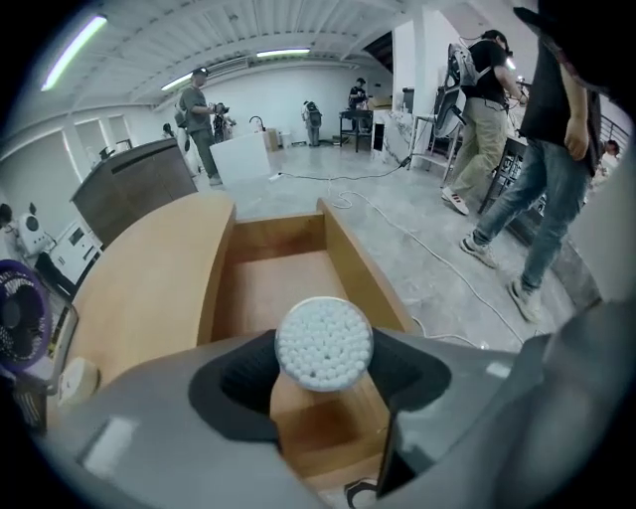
The camera is separated from pixel (390, 125) by 1.56 m.
From where the picture was taken, pixel (276, 160) is about 2.50 m away.
Pixel (417, 254) lies at a distance from pixel (317, 150) of about 3.27 m.
The camera is separated from pixel (417, 254) by 0.69 m.
